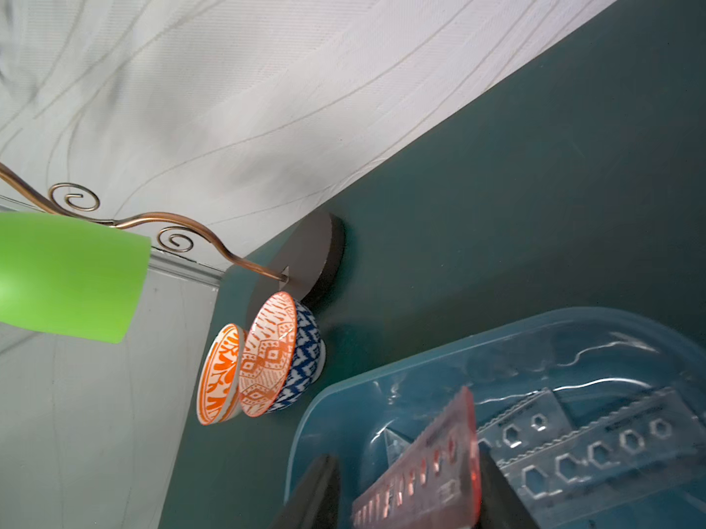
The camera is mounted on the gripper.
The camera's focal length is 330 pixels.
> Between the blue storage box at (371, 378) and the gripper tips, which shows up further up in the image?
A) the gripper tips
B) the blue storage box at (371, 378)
B
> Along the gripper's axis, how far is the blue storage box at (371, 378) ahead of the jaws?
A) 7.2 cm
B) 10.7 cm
B
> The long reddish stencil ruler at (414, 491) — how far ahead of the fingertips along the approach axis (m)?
0.010 m.
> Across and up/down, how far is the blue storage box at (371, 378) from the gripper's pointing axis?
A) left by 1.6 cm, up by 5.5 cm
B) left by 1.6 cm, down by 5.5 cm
B
